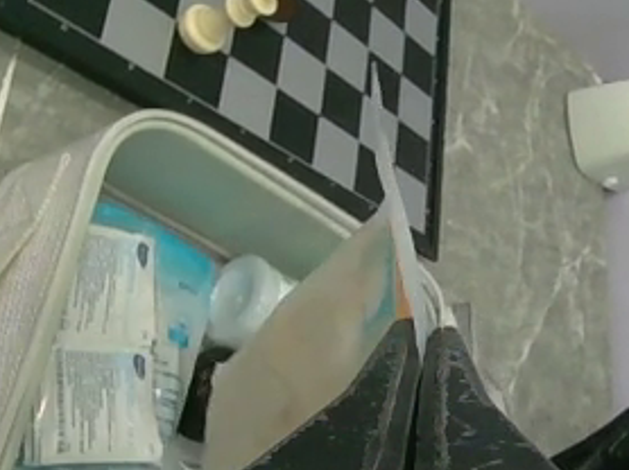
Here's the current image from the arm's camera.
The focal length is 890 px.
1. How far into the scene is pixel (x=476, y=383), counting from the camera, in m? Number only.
0.112
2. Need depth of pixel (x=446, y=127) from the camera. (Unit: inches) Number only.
26.8
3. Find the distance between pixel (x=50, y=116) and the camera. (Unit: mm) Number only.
431
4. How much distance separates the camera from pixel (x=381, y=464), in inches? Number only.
3.4
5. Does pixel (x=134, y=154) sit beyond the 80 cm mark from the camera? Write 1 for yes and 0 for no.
0
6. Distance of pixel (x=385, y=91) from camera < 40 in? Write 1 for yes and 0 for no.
1
